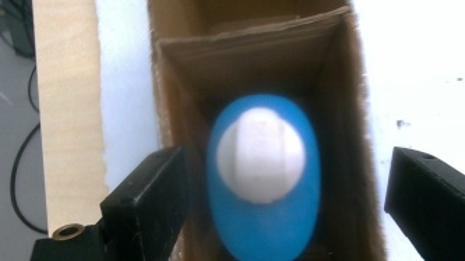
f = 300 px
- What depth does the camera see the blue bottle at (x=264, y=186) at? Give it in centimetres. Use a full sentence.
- The z-distance from the camera to the blue bottle at (x=264, y=186) is 11.0 cm.
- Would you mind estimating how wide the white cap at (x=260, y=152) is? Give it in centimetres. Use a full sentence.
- The physical width of the white cap at (x=260, y=152) comes out to 3.2 cm.
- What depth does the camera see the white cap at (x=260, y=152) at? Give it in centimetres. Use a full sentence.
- Seen from the camera, the white cap at (x=260, y=152) lies at a depth of 10.9 cm.
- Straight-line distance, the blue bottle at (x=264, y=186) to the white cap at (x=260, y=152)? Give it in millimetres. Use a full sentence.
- Measured point to point, the blue bottle at (x=264, y=186) and the white cap at (x=260, y=152) are 12 mm apart.
